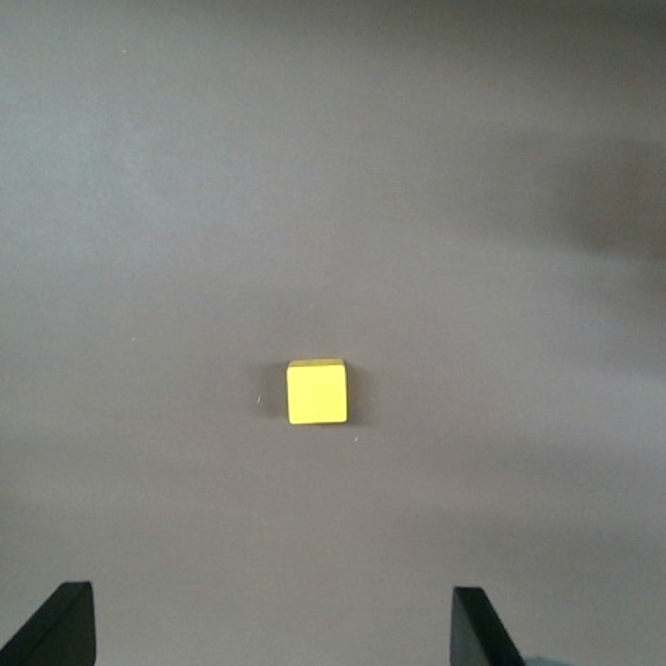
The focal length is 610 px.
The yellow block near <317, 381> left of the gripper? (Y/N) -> N.
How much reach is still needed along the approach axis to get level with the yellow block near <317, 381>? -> Approx. 36.2 cm.
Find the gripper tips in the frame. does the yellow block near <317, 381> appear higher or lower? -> Higher.
